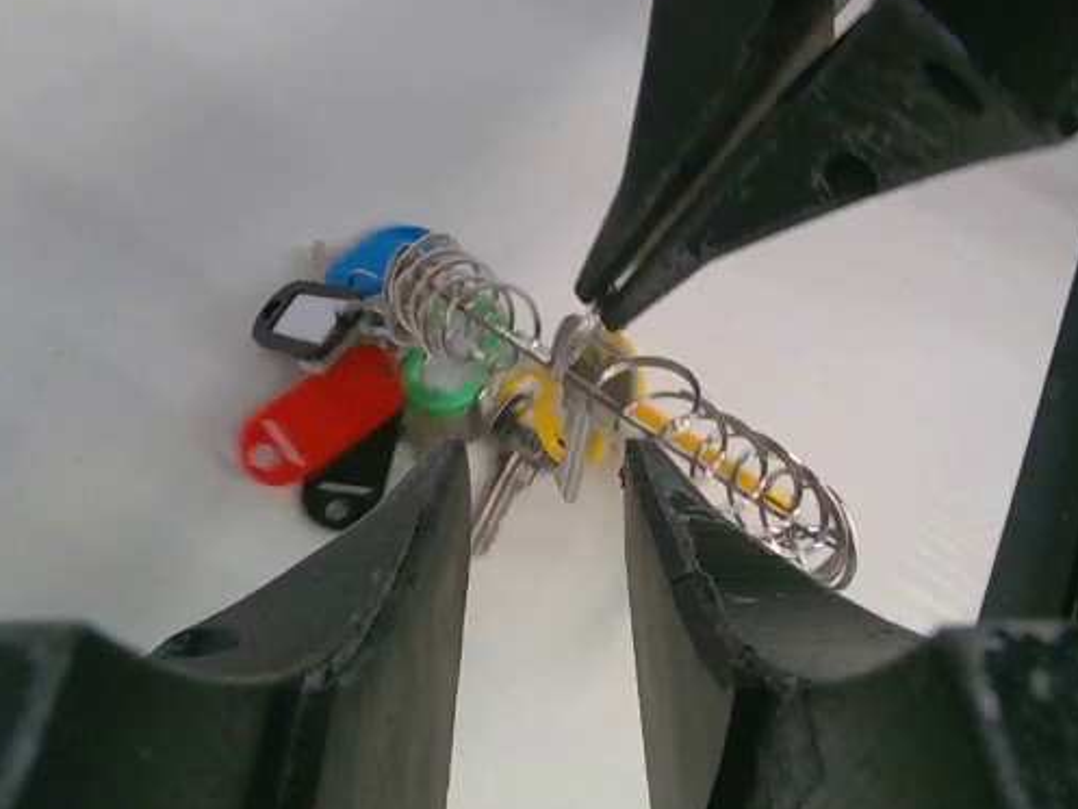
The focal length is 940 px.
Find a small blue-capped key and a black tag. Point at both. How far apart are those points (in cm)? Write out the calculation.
Small blue-capped key: at (356, 272), depth ≈ 27.4 cm
Black tag: at (311, 315), depth ≈ 25.7 cm
Difference across the image ≈ 1.6 cm
Depth difference = 27.4 − 25.7 = 1.7 cm
Total distance = √(difference across the image² + depth difference²) = √(1.6² + 1.7²) = 2.3 cm
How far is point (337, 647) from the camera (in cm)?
7.2
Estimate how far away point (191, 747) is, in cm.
4.4
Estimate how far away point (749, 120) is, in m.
0.130
